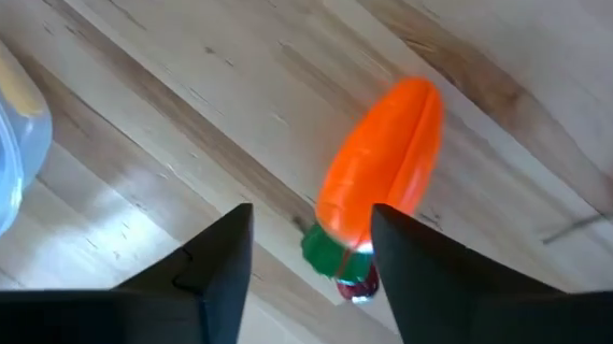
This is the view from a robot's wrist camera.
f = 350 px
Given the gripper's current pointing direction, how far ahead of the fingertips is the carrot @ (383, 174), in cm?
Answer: It's 2.0 cm.
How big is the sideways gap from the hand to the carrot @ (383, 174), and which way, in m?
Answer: Estimate: 0.024 m to the right.
